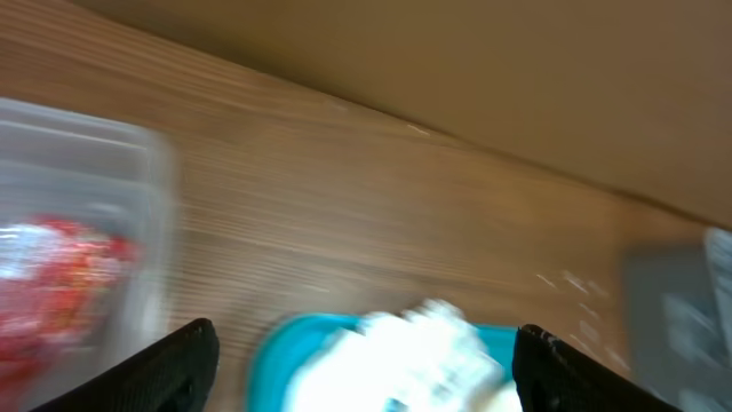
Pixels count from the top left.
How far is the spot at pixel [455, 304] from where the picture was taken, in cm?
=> 36.5 centimetres
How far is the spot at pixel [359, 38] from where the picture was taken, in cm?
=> 29.9 centimetres
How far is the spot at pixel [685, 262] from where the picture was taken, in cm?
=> 38.6 centimetres
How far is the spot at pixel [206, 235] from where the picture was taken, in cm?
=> 29.5 centimetres
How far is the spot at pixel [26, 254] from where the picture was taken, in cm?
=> 23.2 centimetres
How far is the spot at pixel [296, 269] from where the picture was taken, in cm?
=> 31.4 centimetres
